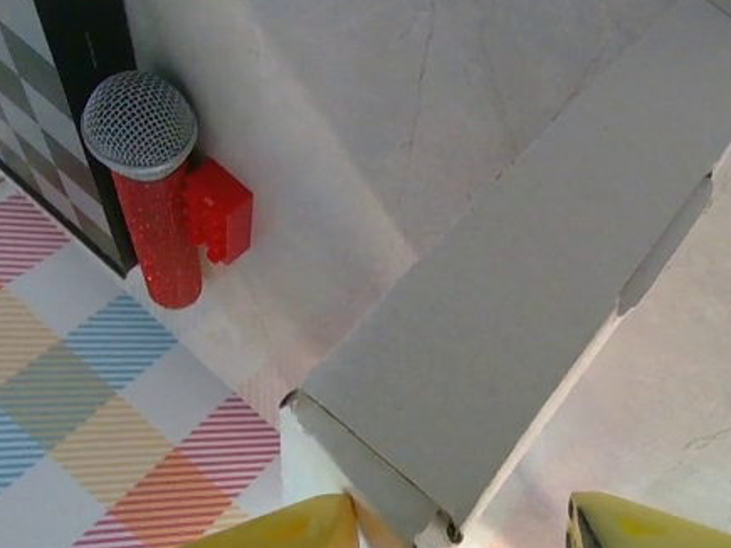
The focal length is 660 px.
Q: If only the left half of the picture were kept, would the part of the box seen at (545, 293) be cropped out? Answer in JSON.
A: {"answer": "yes"}
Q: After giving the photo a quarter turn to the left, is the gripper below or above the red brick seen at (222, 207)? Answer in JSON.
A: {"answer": "above"}
